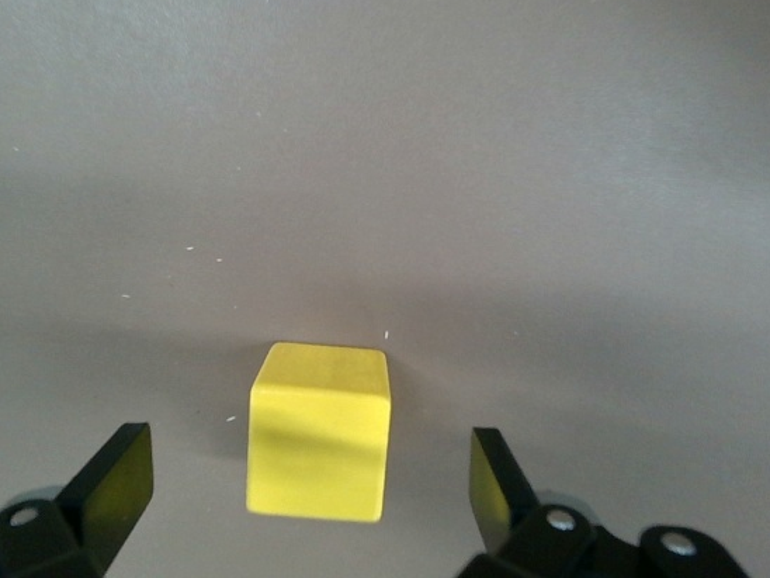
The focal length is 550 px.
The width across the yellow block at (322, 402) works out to 47 millimetres.
